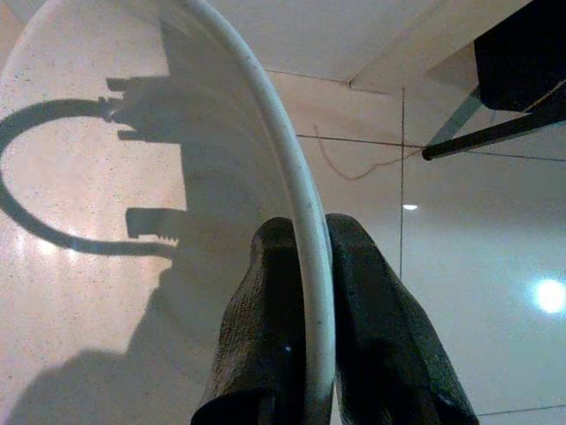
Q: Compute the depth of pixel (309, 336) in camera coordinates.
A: 0.059 meters
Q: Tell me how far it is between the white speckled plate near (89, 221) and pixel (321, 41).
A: 0.628 meters
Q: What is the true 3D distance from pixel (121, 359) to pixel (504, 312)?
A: 0.916 meters
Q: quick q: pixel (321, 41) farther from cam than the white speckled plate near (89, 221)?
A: yes
